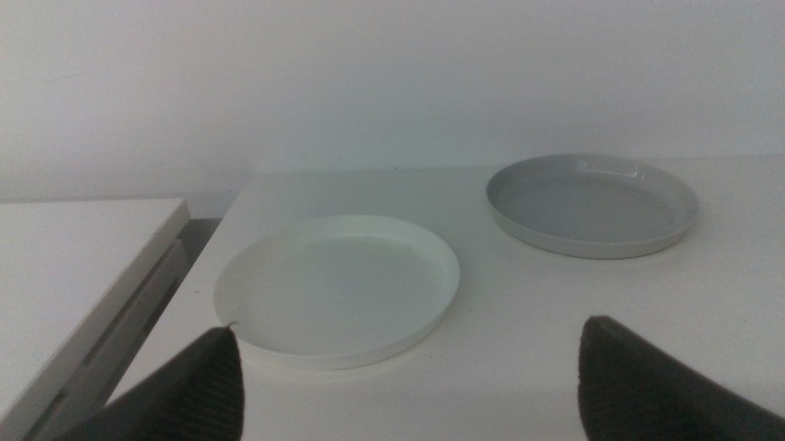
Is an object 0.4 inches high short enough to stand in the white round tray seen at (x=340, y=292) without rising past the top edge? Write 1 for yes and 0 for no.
1
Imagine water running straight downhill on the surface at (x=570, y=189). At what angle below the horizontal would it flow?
roughly 1°
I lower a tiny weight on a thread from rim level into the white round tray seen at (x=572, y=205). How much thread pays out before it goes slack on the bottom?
roughly 0.6 inches
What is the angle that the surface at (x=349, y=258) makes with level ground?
roughly 1°
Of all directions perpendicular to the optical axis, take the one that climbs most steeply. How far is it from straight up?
roughly 29°
